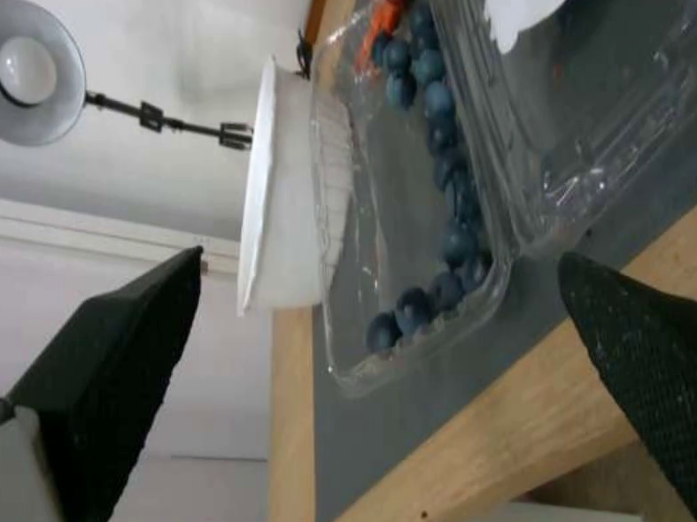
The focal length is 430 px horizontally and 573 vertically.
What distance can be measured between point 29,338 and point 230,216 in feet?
1.643

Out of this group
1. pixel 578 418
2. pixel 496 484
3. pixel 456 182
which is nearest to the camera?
pixel 578 418

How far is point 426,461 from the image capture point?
249mm

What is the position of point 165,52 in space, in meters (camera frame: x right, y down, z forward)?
(-0.350, -0.298, 0.792)

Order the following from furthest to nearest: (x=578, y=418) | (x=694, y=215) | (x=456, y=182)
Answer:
(x=456, y=182), (x=578, y=418), (x=694, y=215)

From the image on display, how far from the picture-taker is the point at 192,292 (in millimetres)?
110

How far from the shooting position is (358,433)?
0.353 m

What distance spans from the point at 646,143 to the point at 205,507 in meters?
1.091

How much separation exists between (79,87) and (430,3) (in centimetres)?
45.6

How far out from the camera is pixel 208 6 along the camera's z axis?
742 mm

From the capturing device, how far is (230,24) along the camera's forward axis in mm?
768

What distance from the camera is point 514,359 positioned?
0.188 meters

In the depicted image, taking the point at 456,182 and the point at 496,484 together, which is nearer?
the point at 496,484

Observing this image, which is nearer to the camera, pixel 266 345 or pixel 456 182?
pixel 456 182

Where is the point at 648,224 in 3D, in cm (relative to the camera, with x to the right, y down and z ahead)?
(9.5, -0.9, 13.6)

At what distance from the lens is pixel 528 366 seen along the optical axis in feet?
0.591

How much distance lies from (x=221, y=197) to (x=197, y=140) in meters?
0.149

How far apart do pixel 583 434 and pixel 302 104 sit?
0.337 metres

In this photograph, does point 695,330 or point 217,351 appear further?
point 217,351

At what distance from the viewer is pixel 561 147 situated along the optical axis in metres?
0.172

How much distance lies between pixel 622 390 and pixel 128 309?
0.108 metres

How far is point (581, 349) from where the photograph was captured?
0.512ft

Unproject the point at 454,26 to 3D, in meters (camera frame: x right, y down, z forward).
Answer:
(0.062, -0.104, 0.249)
